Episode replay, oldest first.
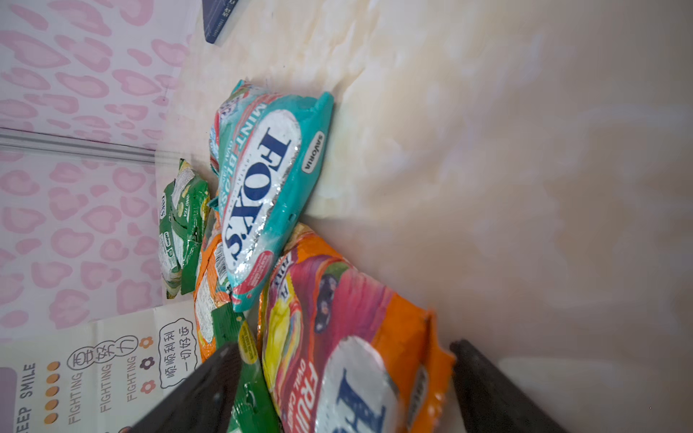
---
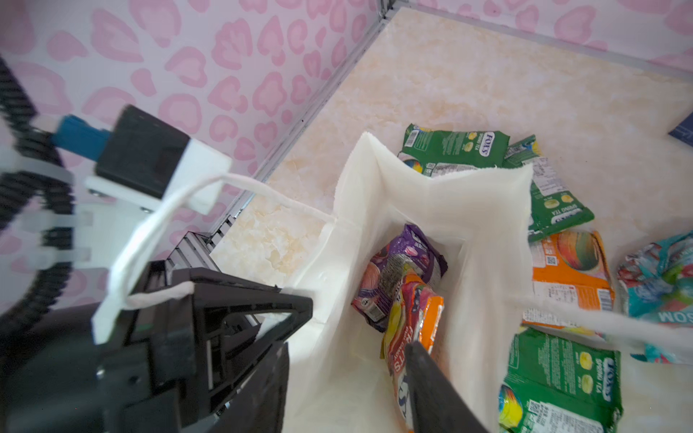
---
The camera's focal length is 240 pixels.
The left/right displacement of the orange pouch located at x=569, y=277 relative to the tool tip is 11.5 in to the right.
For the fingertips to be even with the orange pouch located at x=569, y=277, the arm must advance 7.1 in.
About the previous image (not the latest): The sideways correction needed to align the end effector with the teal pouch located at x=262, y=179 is 1.8 in to the left.
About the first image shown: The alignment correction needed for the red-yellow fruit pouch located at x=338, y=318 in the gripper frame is 0.1 in to the left and 0.3 in up.
